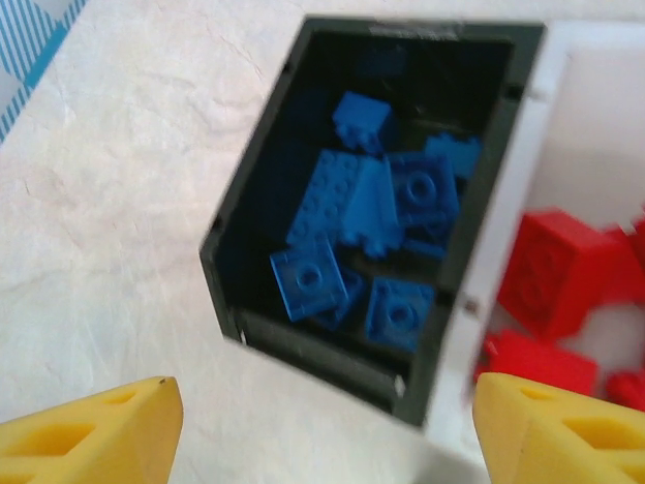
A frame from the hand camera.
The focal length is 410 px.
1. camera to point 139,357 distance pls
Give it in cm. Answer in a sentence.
In this image, the depth of point 139,357 is roughly 29.0 cm.
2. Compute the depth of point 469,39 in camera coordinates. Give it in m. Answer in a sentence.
Point 469,39 is at a depth of 0.178 m.
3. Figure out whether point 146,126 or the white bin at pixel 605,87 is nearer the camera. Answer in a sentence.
When the white bin at pixel 605,87 and point 146,126 are compared by distance to the camera, the closer is the white bin at pixel 605,87.
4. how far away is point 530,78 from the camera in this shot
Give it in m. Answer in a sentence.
The z-distance from the camera to point 530,78 is 0.164 m.
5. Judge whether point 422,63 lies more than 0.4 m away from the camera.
No.
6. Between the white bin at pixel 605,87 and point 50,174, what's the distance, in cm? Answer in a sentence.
The distance from the white bin at pixel 605,87 to point 50,174 is 45.0 cm.
